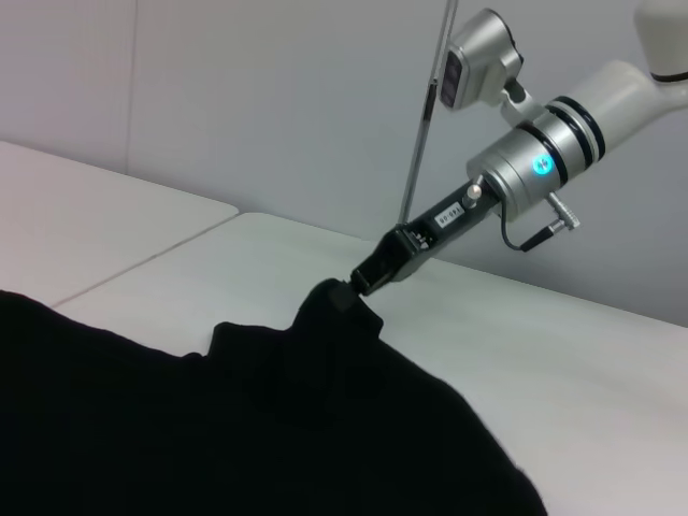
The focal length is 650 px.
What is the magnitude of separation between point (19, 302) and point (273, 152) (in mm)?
408

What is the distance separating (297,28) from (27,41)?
368 millimetres

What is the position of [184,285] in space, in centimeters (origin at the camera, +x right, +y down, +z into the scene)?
(-13.7, 2.2, 58.9)

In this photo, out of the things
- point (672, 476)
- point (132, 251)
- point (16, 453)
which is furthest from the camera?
point (132, 251)

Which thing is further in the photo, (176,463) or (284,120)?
(284,120)

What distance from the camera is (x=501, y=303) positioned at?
0.685m

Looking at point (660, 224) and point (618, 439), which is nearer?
point (618, 439)

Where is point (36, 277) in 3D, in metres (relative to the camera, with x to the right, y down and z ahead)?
(-0.250, 0.014, 0.549)

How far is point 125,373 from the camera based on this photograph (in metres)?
0.435

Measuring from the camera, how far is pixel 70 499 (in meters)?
0.324

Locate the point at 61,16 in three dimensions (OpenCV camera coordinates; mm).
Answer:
(-350, -312, 843)

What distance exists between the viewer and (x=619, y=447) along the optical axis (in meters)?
0.466

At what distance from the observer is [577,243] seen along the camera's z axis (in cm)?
78.1

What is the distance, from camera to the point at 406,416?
43.9 cm

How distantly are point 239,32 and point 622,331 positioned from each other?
0.551 meters

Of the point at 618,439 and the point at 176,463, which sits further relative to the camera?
the point at 618,439

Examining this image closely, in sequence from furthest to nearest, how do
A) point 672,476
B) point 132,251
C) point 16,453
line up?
point 132,251
point 672,476
point 16,453

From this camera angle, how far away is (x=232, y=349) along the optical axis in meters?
0.486

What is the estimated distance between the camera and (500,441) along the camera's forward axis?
447 millimetres

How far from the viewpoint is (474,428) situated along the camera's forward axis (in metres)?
0.439

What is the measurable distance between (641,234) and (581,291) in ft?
0.307

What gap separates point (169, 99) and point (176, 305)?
0.392m

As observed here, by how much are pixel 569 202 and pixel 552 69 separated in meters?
0.153
